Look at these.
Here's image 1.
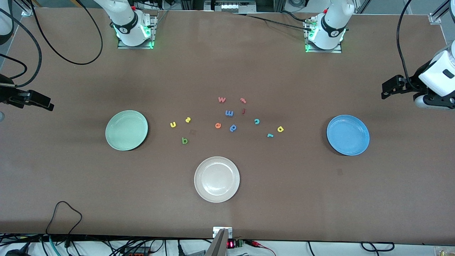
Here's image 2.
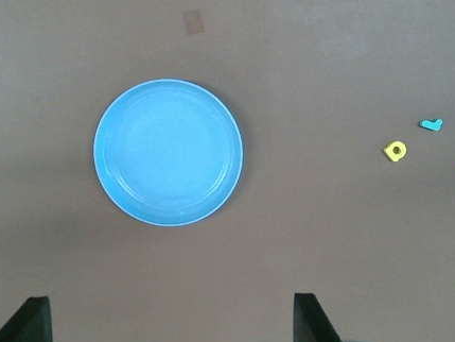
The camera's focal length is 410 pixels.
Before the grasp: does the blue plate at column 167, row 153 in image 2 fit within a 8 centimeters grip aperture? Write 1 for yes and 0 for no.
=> 0
